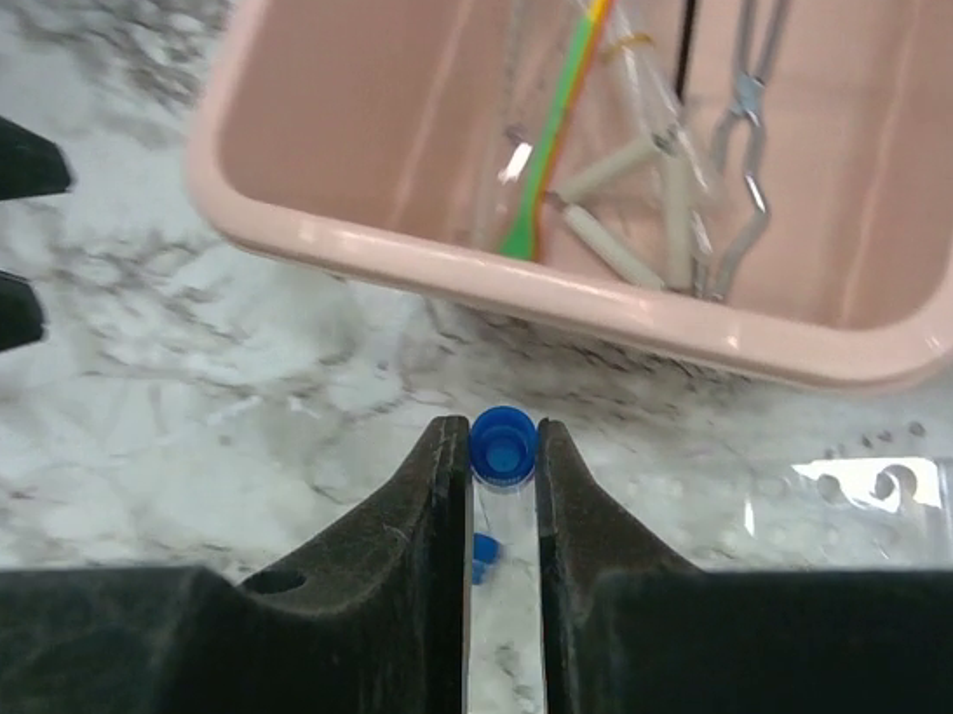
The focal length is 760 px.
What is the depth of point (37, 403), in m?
0.382
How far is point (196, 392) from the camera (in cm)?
36.3
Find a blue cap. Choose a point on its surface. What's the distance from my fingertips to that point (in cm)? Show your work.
Where the fingertips would meet: pixel (505, 436), depth ≈ 14.9 cm
Blue cap: pixel (504, 432), depth ≈ 13.3 cm
Forward = object depth − fingertip depth = 13.3 − 14.9 = -1.6 cm
Right of the fingertips ≈ 0.0 cm
Down from the fingertips ≈ -0.3 cm
Straight-line distance = √(forward² + right² + down²) = √((-1.6)² + 0.0² + (-0.3)²) = 1.6 cm
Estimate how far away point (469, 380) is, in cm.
33.4
